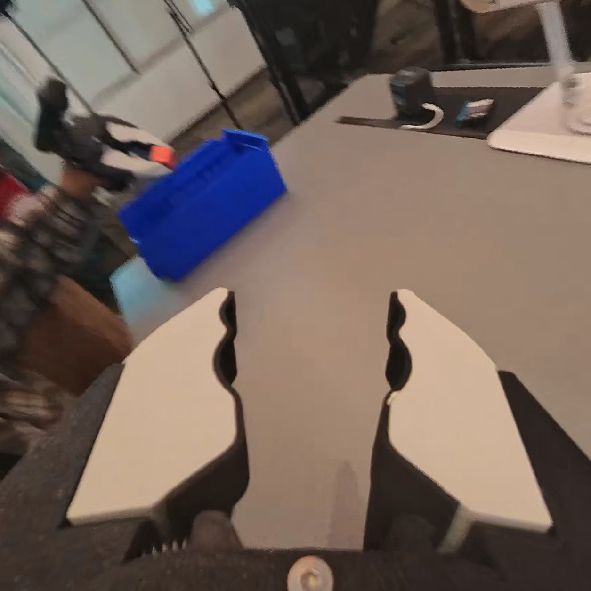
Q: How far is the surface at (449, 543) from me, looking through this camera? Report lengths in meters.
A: 0.061 meters
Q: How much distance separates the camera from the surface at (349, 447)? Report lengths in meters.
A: 0.322 meters
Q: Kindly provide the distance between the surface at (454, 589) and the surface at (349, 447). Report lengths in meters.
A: 0.294 meters
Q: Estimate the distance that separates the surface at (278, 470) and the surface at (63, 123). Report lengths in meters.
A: 0.523 meters
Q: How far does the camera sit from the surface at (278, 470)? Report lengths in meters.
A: 0.340 meters
